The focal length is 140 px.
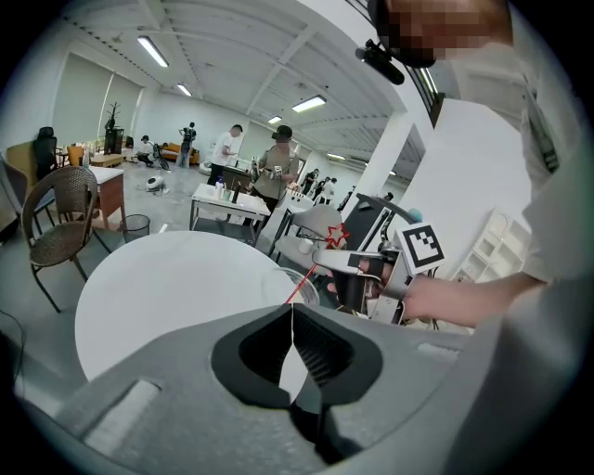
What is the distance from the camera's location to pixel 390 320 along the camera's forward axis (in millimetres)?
141

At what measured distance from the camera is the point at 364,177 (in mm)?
1643

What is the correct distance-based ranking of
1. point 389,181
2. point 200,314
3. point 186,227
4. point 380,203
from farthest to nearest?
point 389,181 → point 186,227 → point 380,203 → point 200,314

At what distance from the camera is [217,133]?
4.09 meters

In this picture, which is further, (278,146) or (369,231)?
(278,146)

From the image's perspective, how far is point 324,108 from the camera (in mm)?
2507

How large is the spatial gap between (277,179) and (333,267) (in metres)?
1.58

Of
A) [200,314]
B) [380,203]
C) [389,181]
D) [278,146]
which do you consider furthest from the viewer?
[389,181]

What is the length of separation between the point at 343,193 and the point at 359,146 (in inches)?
63.12

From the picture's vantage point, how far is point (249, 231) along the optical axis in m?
1.57

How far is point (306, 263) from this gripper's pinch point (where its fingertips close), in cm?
84.2

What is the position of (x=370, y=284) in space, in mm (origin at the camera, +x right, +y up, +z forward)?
(122, -78, 195)

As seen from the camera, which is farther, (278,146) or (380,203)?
(278,146)

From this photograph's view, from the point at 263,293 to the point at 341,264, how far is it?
0.24 metres

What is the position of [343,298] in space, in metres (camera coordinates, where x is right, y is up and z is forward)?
(0.084, -0.106, 0.212)

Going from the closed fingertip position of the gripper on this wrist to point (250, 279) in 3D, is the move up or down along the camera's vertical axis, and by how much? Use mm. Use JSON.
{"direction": "down", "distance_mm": 70}

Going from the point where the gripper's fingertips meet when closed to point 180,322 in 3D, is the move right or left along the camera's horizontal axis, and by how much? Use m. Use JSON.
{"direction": "left", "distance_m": 0.218}

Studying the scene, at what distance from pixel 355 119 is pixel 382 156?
181.1cm

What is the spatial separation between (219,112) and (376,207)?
5830mm

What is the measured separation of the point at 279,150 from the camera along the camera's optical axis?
1.48 meters

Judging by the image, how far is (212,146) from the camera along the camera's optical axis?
4.33 metres

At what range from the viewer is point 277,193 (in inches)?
66.61

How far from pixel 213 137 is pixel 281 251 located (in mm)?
5673

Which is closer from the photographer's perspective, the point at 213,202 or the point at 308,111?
the point at 213,202

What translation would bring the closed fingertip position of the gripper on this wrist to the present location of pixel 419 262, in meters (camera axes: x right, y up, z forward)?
(0.144, 0.020, 0.021)

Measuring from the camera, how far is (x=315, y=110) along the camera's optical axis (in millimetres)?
2818

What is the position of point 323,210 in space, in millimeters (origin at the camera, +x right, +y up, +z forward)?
(267, 215, 1195)
